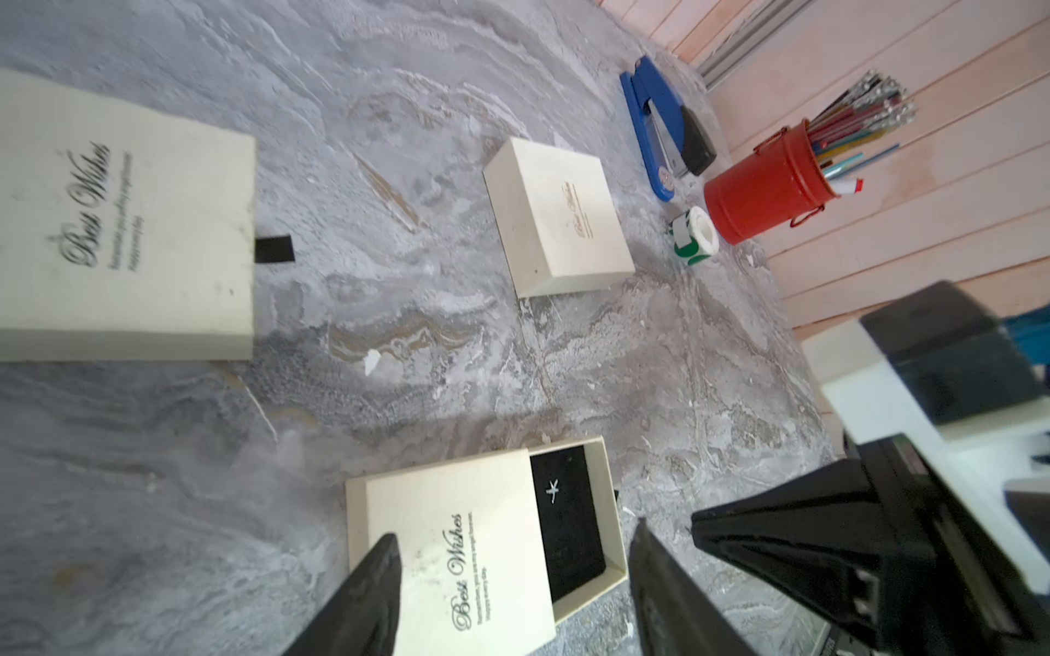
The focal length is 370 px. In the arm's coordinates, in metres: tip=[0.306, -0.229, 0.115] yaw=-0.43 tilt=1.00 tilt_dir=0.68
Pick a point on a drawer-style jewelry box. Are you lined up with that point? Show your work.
Drawer-style jewelry box: at (454, 545)
Spot straight below the gripper: (424, 526)
Offset right in the image ≈ 0.014 m
Offset up in the image ≈ -0.008 m
Image right, in the arm's axes = (cos(yaw), sin(yaw)) = (cos(-0.43), sin(-0.43)) = (0.909, -0.417)
Image up, in the arm's axes = (-sin(yaw), cos(yaw)) = (0.417, 0.909)
Move = offset right × image right + offset up × image up = 0.014 × (0.909, -0.417) + (-0.008) × (0.417, 0.909) = (0.009, -0.013) m
New position = tip + move = (0.306, -0.229) + (0.009, -0.013) = (0.315, -0.242) m
Distance to move = √(0.009² + (-0.013)²) = 0.016 m
Lined up (within 0.02 m)? 0.016 < 0.02, so yes
